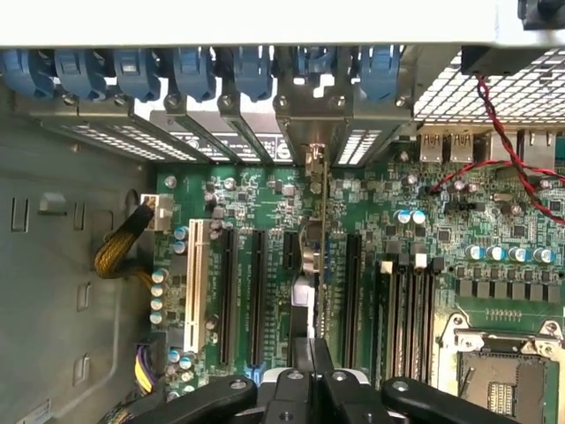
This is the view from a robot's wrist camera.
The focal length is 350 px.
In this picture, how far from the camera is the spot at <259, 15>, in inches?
3.2
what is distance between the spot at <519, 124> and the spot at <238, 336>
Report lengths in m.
0.211
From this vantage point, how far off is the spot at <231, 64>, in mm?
119
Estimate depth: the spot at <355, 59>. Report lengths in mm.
113
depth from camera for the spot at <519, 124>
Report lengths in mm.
187
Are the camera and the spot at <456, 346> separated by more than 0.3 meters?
No.
